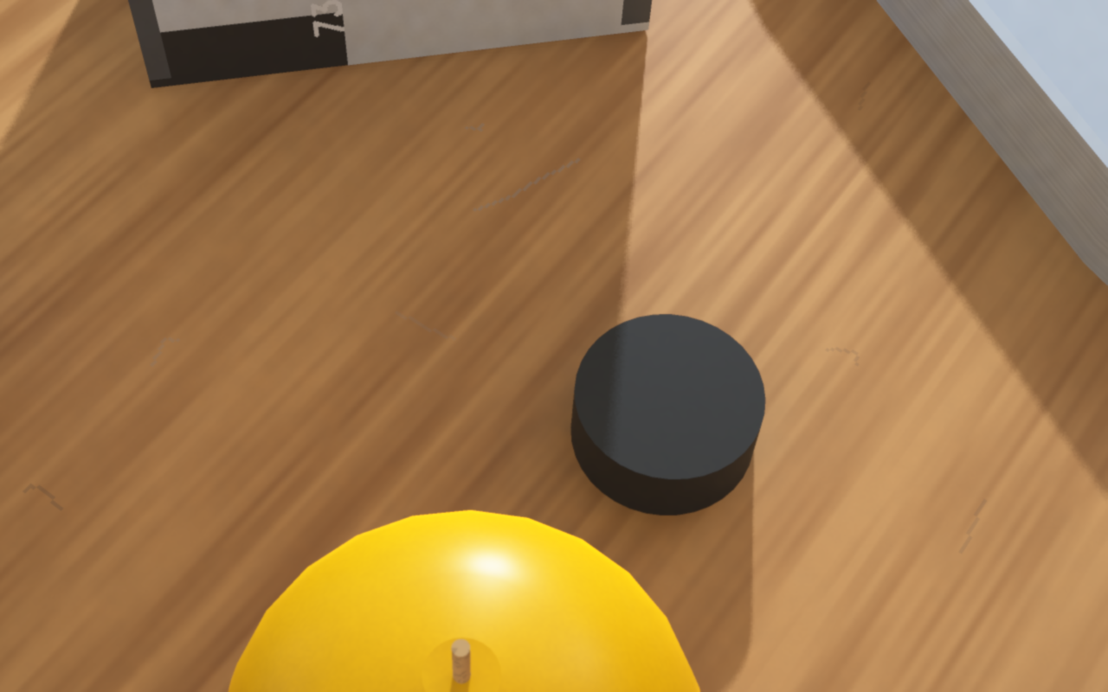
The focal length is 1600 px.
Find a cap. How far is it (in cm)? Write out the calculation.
Location: (666, 413)
Opposite edges: (636, 510), (693, 318)
Apparent size = √((693 − 636)² + (510 − 318)²) = 200 px
True size ≈ 4.0 cm
Depth = focal length × true size ÷ apparent size = 1600 × 4.0 ÷ 200 = 32.0 cm
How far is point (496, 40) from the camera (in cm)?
37.8
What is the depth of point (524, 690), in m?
0.22
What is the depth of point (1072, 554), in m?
0.32
